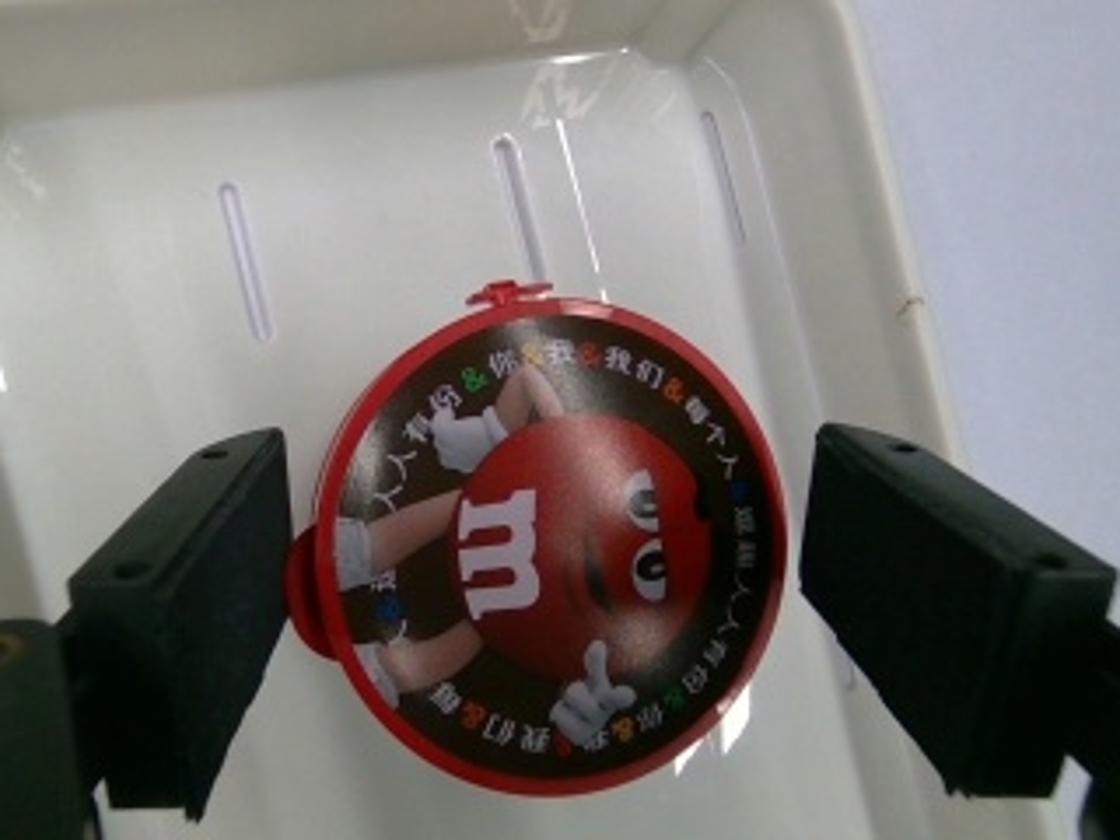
Query: Can the hand, opened 0.078 metres, get around the red cartoon lid at <540, 554>? Yes or no?
Result: yes
Query: Let me know the depth of the white plastic tray at <124, 218>. Use m. No need to be exact.
Result: 0.16
Query: The red cartoon lid at <540, 554> is how far from the camera? Use m. No need to be exact.
Result: 0.08
